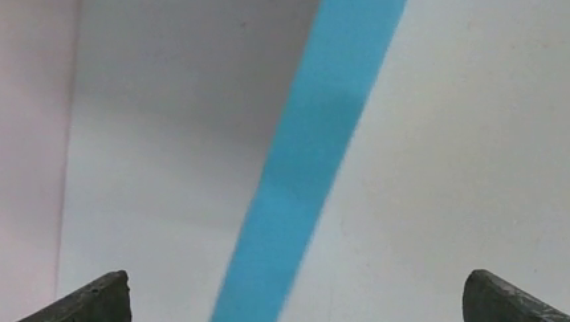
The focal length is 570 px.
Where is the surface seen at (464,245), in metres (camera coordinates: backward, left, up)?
(-0.429, -0.138, -0.065)

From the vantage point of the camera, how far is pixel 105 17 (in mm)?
656

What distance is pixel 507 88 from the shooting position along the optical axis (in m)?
0.403

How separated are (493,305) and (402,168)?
13.29 inches

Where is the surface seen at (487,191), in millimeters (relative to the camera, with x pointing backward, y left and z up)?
(-417, -150, -23)

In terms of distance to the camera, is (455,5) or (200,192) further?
(200,192)

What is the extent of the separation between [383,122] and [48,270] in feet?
1.648

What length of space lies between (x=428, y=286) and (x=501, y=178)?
105mm

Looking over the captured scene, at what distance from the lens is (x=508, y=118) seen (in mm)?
405

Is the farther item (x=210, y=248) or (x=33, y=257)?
(x=33, y=257)

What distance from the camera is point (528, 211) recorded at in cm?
40.1

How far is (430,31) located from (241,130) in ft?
0.666

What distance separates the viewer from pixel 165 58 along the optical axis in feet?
1.983

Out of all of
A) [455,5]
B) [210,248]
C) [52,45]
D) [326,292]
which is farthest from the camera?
[52,45]

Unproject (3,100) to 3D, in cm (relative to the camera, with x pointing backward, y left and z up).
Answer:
(-63.8, 30.7, 6.5)

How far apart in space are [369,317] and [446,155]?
0.155m

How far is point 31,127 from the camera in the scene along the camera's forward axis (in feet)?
2.203

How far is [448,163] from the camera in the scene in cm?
43.3

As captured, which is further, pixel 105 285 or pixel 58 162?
pixel 58 162

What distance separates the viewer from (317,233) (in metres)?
0.507

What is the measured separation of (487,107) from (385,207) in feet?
0.372

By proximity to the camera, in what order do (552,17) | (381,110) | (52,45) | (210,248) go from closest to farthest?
1. (552,17)
2. (381,110)
3. (210,248)
4. (52,45)

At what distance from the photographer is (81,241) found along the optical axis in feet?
2.332
